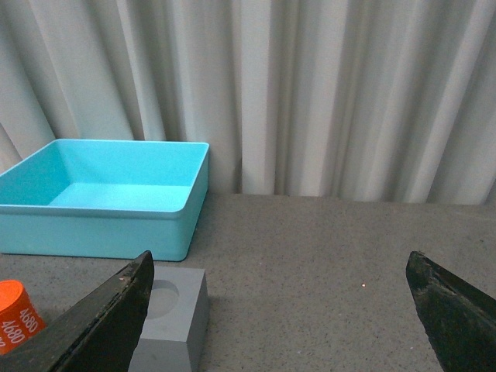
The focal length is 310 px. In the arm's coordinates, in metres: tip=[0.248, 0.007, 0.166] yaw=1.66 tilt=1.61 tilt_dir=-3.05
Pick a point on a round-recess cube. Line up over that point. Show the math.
Round-recess cube: pixel (172, 318)
Spot straight below the gripper: below the image
Gap right in the image ≈ -0.086 m
Gap up in the image ≈ 0.128 m
Image right, in the arm's axes = (cos(yaw), sin(yaw)) = (cos(1.66), sin(1.66)) = (-0.089, 0.996)
Image up, in the arm's axes = (-sin(yaw), cos(yaw)) = (-0.996, -0.089)
Move = gap right * image right + gap up * image up = -0.086 * (-0.089, 0.996) + 0.128 * (-0.996, -0.089) = (-0.120, -0.097) m
Target = tip + move = (0.248, 0.007) + (-0.120, -0.097) = (0.128, -0.090) m
Distance to move = sqrt((-0.120)^2 + (-0.097)^2) = 0.154 m
Lined up to begin with (within 0.02 m)? 0.154 >= 0.02, so no
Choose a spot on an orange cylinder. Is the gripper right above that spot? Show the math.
Orange cylinder: pixel (17, 314)
Spot straight below the gripper: below the image
Gap right in the image ≈ -0.250 m
Gap up in the image ≈ 0.139 m
Image right, in the arm's axes = (cos(yaw), sin(yaw)) = (cos(1.66), sin(1.66)) = (-0.089, 0.996)
Image up, in the arm's axes = (-sin(yaw), cos(yaw)) = (-0.996, -0.089)
Move = gap right * image right + gap up * image up = -0.250 * (-0.089, 0.996) + 0.139 * (-0.996, -0.089) = (-0.116, -0.261) m
Target = tip + move = (0.248, 0.007) + (-0.116, -0.261) = (0.132, -0.254) m
Distance to move = sqrt((-0.116)^2 + (-0.261)^2) = 0.286 m
Lined up (within 0.02 m)? 0.286 >= 0.02, so no
